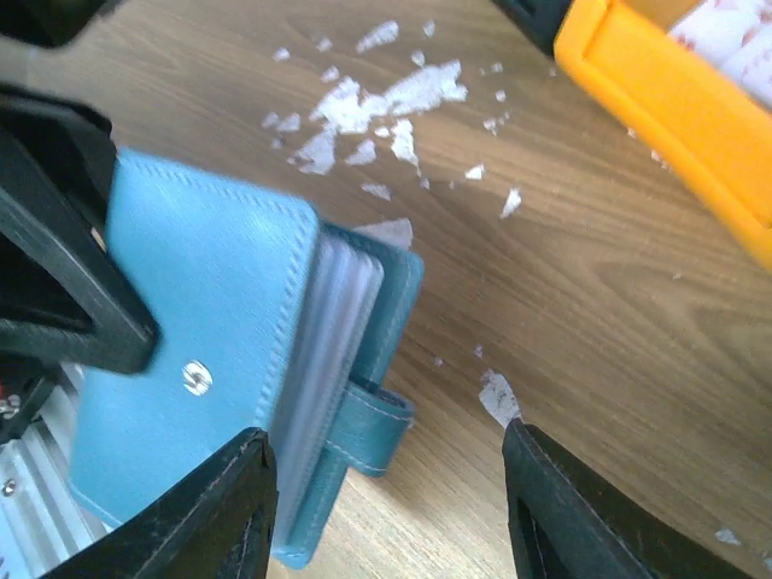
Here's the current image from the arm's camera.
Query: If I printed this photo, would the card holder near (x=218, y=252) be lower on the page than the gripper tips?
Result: no
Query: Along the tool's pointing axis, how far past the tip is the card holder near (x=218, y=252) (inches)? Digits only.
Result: 1.4
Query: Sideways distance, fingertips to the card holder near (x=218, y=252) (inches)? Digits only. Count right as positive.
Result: -1.6
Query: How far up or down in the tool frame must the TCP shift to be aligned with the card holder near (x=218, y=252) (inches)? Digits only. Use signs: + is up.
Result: 1.2
